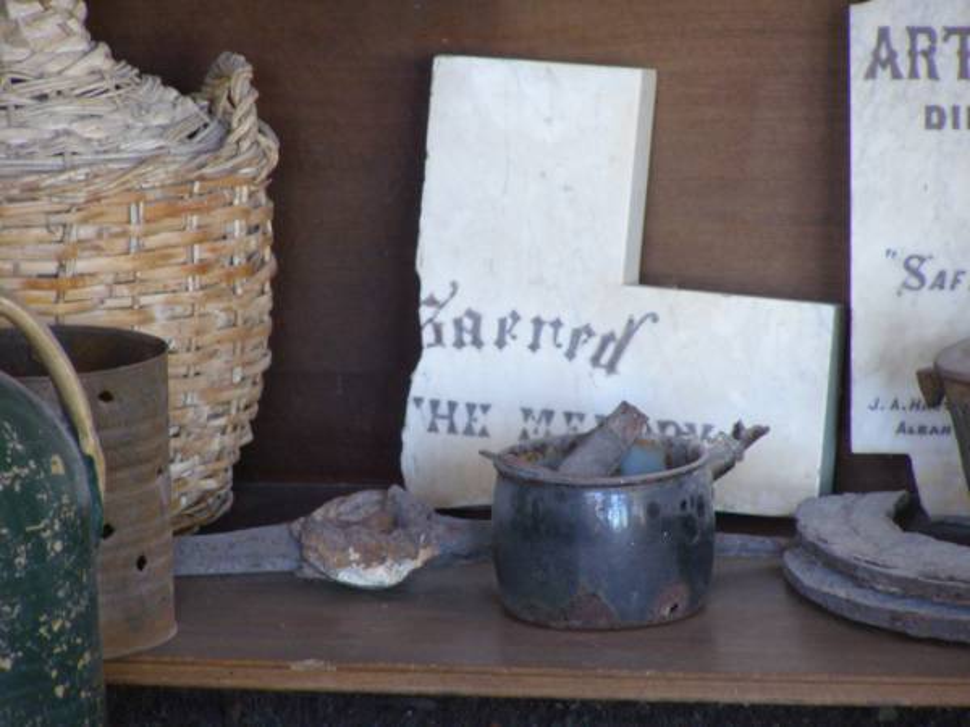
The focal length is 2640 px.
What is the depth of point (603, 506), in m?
1.960
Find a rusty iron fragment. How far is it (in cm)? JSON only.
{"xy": [343, 543], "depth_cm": 207.5}
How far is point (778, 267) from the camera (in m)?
2.271
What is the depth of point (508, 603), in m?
2.023
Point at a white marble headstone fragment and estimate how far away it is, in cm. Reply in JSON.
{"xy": [582, 296], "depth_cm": 223.7}
